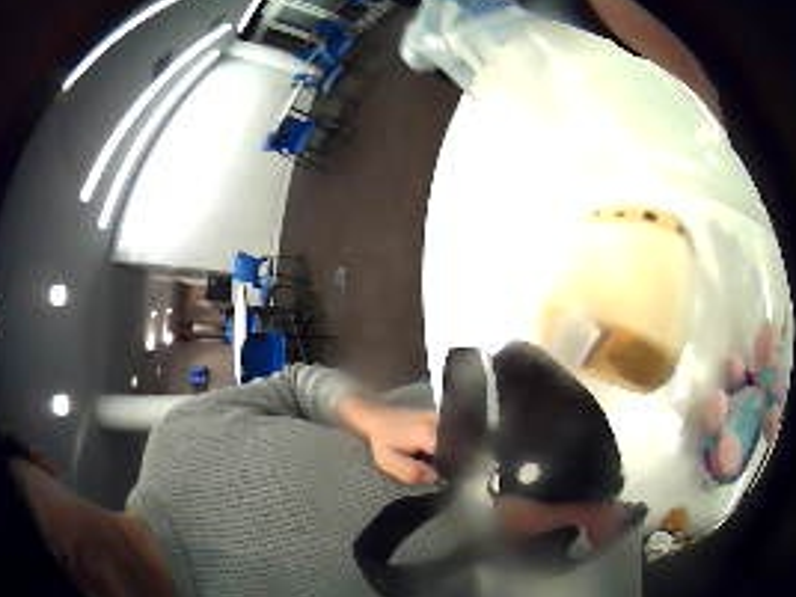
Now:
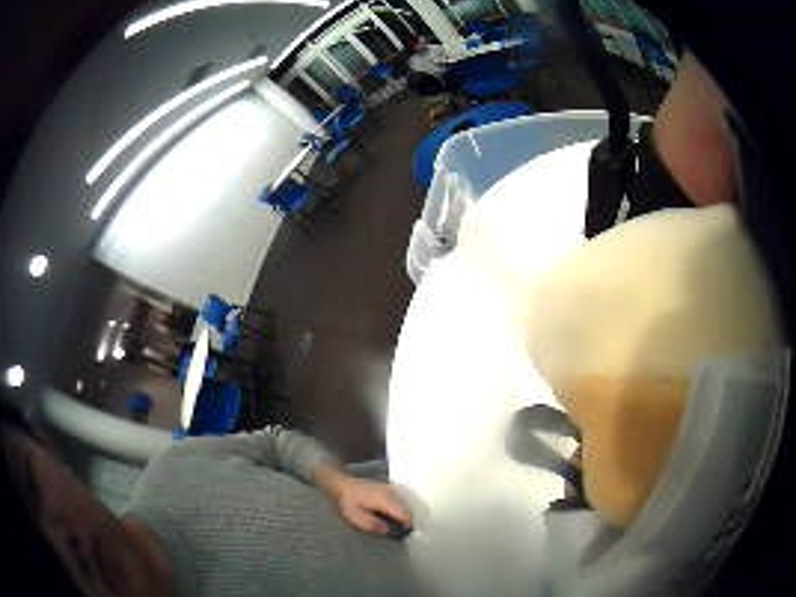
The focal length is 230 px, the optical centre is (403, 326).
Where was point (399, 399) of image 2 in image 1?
[433, 291]
